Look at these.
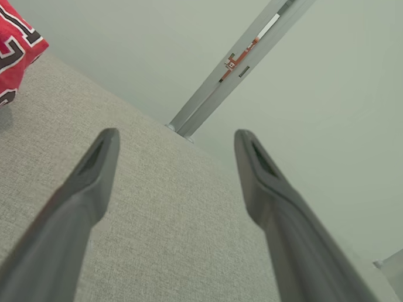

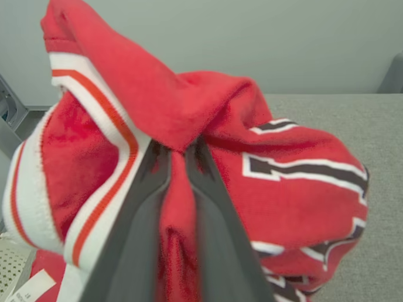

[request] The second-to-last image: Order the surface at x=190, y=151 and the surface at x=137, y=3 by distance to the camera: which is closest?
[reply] The surface at x=190, y=151
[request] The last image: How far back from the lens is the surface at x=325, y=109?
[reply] 35.7 centimetres
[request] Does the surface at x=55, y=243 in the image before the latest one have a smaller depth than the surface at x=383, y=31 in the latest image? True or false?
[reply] True
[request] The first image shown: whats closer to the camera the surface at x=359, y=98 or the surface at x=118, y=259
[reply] The surface at x=118, y=259
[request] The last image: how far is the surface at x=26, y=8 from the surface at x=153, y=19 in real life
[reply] 28.0 centimetres
